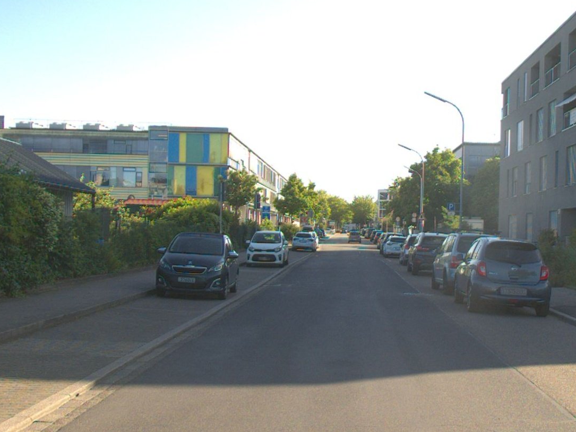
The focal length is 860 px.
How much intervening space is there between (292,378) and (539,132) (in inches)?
2339

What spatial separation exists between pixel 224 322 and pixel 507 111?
6635 cm

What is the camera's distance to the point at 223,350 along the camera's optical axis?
11260 mm

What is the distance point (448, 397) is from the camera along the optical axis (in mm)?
8015

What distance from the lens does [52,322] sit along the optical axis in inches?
537

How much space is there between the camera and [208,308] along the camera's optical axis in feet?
56.8

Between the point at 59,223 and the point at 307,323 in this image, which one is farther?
the point at 59,223

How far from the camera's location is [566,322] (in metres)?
16.1

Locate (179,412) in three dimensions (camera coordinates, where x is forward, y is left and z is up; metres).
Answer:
(7.35, 0.91, -1.59)

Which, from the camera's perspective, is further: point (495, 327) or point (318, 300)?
point (318, 300)

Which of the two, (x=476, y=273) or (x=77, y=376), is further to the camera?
(x=476, y=273)

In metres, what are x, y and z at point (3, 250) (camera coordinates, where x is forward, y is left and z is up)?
(16.46, 5.25, -0.61)

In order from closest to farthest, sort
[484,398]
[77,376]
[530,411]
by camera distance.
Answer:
[530,411]
[484,398]
[77,376]

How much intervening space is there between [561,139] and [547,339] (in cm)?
4668

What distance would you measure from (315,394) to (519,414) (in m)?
1.97

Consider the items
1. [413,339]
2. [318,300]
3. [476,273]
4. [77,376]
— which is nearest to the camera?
[77,376]

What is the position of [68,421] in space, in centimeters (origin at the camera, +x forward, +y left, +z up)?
(701, 175, -157)

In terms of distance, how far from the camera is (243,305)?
60.4 ft

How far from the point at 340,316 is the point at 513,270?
393cm

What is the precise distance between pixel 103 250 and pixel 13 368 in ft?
47.6

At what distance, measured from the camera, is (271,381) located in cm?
901

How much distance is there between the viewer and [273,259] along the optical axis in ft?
120

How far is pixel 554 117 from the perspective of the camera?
5995 cm
